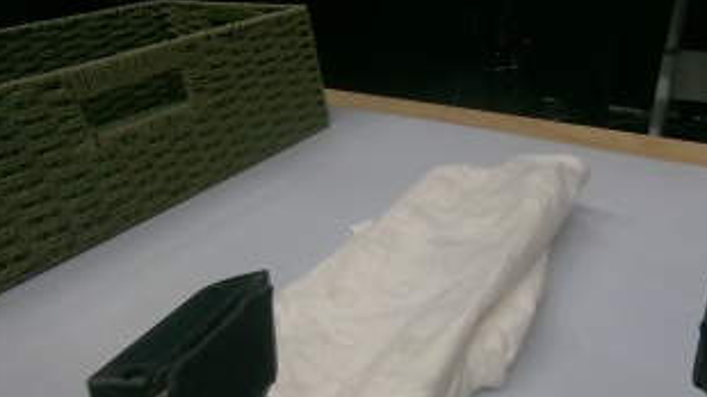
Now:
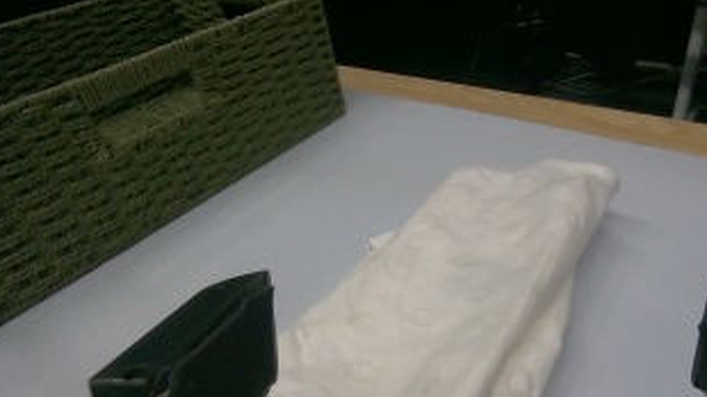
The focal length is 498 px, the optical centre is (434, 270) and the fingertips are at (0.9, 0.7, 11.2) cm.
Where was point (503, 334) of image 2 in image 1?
[479, 294]
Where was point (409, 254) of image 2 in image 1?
[389, 237]
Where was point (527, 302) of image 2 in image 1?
[503, 268]
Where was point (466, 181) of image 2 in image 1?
[444, 175]
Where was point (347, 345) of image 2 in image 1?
[326, 317]
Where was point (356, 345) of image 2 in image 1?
[335, 316]
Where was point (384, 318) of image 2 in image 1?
[363, 292]
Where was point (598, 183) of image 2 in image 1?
[570, 171]
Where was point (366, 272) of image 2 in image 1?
[346, 253]
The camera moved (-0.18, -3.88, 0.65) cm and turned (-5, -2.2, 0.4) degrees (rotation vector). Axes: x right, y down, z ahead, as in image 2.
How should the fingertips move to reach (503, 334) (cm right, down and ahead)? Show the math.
In image 1: (479, 294)
Lens distortion: small
With the camera's turn undone = (479, 294) rotated by (5, 2.2, -0.4) degrees = (498, 250)
Shift in y = 250 - 334 = -84 px
Pixels from centre = 250 - 270 = -20 px
Depth = (focal length * move down - pixels from centre * move ahead) / shift = (498 * (-3.88) - (-20) * 0.65) / (-84) = (-1932.24 - (-13)) / (-84) = -1919.24 / (-84) = 22.8 cm
Right of the camera = (x - centre x) * depth / focal length = (503 - 434) * 22.8 / 498 = 3.2 cm
Down from the camera = (y - centre y) * depth / focal length = (334 - 270) * 22.8 / 498 = 2.9 cm
Offset = (right, down, depth) - fingertips = (3.2, 2.9, 22.8) - (0.9, 0.7, 11.2) = (2.3, 2.2, 11.6) cm
Would closing now pinch that exact spot? no
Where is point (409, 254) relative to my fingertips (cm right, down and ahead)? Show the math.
In image 1: (389, 237)
Lens distortion: small
With the camera's turn undone = (389, 237) rotated by (5, 2.2, -0.4) degrees = (408, 193)
Shift in y = 193 - 254 = -61 px
Pixels from centre = 193 - 270 = -77 px
Depth = (focal length * move down - pixels from centre * move ahead) / shift = (498 * (-3.88) - (-77) * 0.65) / (-61) = (-1932.24 - (-50.05)) / (-61) = -1882.19 / (-61) = 30.9 cm
Right of the camera = (x - centre x) * depth / focal length = (409 - 434) * 30.9 / 498 = -1.6 cm
Down from the camera = (y - centre y) * depth / focal length = (254 - 270) * 30.9 / 498 = -1.0 cm
Offset = (right, down, depth) - fingertips = (-1.6, -1.0, 30.9) - (0.9, 0.7, 11.2) = (-2.5, -1.7, 19.7) cm
Would closing now pinch that exact spot? no
